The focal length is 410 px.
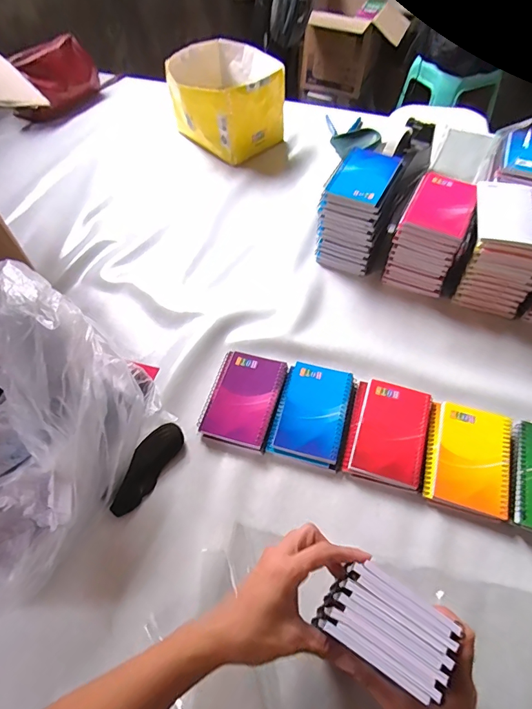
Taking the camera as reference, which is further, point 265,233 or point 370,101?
point 370,101

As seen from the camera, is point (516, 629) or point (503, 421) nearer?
point (516, 629)

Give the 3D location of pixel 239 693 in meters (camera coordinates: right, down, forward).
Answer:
(-0.025, 0.322, 0.386)

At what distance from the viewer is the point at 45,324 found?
43.2 centimetres

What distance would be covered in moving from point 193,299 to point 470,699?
0.574 metres

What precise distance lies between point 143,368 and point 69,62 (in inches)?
32.86

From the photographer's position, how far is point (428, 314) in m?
0.649

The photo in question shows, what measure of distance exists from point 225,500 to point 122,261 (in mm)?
460

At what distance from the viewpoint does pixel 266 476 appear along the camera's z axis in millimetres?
505

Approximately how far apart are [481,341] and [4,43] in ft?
4.654

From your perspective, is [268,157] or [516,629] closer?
[516,629]

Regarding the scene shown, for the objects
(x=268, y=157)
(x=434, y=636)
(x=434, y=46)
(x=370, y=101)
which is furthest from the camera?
(x=370, y=101)

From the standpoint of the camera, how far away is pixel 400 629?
1.020ft

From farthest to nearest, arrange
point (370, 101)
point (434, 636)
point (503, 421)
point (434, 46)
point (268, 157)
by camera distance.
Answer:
point (370, 101), point (434, 46), point (268, 157), point (503, 421), point (434, 636)

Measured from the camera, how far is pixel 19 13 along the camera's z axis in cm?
111.0

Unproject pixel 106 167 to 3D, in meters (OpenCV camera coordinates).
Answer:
(-0.339, -0.398, 0.869)

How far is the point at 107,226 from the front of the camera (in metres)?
0.758

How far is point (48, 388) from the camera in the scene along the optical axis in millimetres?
423

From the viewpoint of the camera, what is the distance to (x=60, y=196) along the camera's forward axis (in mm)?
818

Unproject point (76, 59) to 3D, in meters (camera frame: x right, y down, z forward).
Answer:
(-0.448, -0.698, 0.964)

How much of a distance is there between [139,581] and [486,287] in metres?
0.606

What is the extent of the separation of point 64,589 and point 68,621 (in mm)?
31

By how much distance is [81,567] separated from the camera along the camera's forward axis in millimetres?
453
